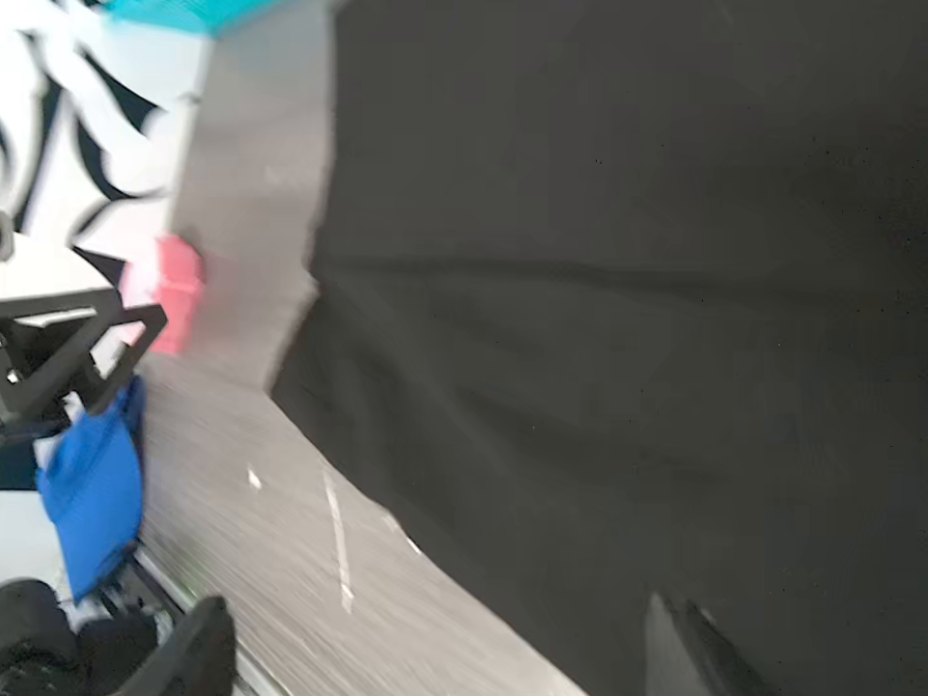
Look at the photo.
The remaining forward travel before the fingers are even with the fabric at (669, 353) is 0.162 metres.
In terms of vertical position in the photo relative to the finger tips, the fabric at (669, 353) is further up.
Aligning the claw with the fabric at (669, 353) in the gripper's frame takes 0.096 metres right and 0.068 metres down.
